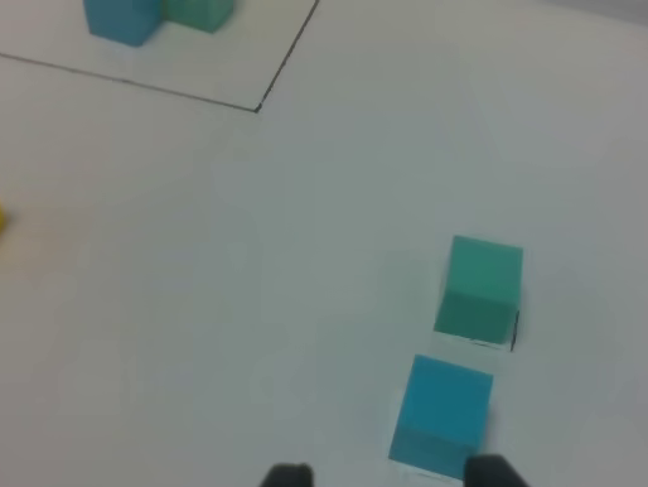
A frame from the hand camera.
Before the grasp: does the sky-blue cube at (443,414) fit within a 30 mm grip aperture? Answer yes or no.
no

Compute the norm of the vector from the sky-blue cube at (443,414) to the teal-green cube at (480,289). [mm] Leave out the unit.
82

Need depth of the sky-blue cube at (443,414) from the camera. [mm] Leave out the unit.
355

